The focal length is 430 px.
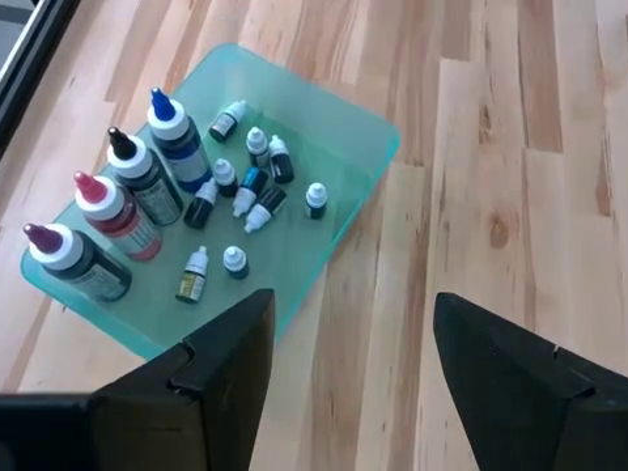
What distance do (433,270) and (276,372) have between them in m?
0.162

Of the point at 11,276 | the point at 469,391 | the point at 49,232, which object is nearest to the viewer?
the point at 469,391

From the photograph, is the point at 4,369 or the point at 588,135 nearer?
the point at 4,369

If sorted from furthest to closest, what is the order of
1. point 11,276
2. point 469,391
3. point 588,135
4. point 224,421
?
point 588,135
point 11,276
point 469,391
point 224,421

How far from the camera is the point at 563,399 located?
6.0 cm

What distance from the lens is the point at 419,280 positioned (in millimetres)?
373

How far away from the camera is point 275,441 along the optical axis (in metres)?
0.321

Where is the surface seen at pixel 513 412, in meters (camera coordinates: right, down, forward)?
(0.035, 0.031, 0.072)

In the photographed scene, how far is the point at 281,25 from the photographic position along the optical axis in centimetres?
48.1

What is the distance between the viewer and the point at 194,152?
0.346 meters

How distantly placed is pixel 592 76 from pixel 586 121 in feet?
0.214

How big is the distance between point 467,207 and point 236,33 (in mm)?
315

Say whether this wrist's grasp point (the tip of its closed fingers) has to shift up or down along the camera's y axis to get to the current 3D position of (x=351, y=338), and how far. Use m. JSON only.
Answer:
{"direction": "down", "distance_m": 0.065}

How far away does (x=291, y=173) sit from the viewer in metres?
0.393

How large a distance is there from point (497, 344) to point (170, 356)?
5.8cm

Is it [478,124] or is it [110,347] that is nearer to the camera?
[110,347]

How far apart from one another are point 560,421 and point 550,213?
39.4 cm

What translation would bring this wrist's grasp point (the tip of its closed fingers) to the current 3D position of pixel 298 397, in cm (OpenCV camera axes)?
(-2.5, 10.7, 22.4)

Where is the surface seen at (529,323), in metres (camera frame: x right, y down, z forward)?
(0.187, 0.077, 0.360)

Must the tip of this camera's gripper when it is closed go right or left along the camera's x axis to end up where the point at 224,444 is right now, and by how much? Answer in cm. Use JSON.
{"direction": "left", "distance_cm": 2.7}

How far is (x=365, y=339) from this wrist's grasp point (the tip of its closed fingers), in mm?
253

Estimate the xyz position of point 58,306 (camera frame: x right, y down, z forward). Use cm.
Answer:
(-21.3, 6.0, 35.5)

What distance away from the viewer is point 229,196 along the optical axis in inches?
15.59

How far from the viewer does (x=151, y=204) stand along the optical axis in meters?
0.341

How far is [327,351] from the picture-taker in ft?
1.140

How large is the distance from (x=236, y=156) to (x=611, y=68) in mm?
437

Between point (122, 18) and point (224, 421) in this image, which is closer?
point (224, 421)
